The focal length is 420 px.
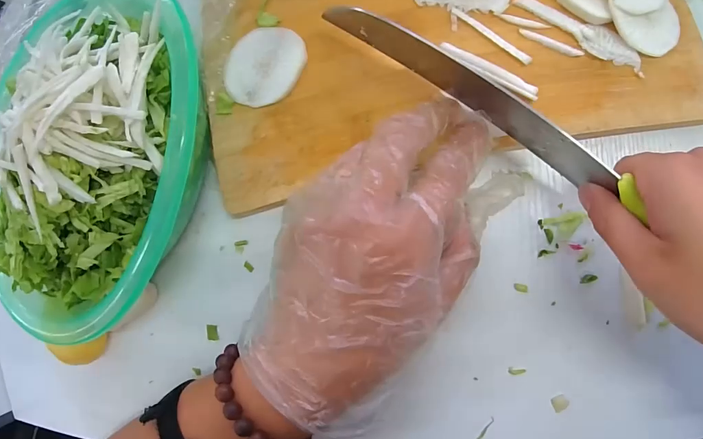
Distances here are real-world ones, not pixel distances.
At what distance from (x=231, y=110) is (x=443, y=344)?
18.9cm

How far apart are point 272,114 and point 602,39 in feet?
0.642

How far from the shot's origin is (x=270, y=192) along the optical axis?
0.786ft

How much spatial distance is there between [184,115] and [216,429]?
16.1 cm

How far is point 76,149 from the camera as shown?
0.188 m

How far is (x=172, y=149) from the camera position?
188 mm

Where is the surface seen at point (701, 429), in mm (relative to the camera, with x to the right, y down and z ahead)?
(236, 135, 185)

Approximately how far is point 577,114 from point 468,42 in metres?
0.071

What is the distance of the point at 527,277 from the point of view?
0.725ft

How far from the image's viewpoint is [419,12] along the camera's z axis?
0.724 feet

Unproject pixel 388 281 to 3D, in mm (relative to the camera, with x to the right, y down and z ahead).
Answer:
(14, 24, 161)

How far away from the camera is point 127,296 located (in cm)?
19.3

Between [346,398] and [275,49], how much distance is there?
0.198m

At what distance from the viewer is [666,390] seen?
0.639ft

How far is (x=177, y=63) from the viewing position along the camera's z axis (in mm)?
190

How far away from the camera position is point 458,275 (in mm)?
192

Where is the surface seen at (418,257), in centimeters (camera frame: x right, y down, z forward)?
(2.6, 1.5, 16.2)
